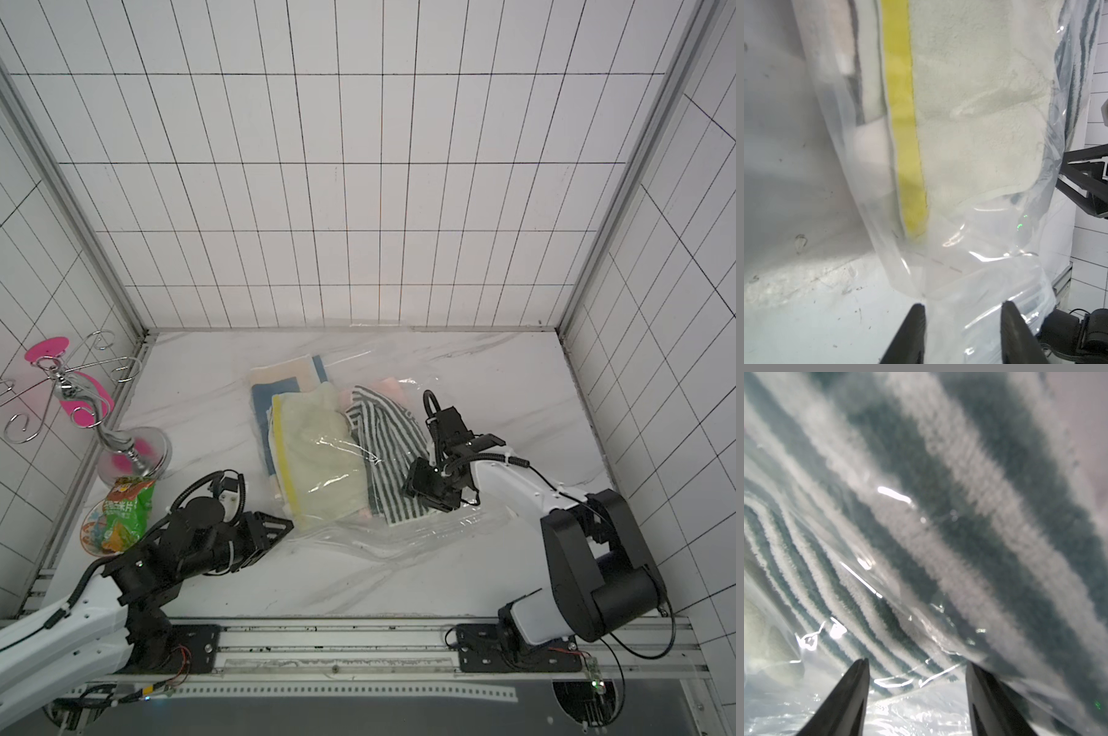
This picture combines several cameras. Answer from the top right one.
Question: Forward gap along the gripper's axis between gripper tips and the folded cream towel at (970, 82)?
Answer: The approach depth from the fingertips to the folded cream towel at (970, 82) is about 84 mm.

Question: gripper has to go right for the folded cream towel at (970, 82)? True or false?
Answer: True.

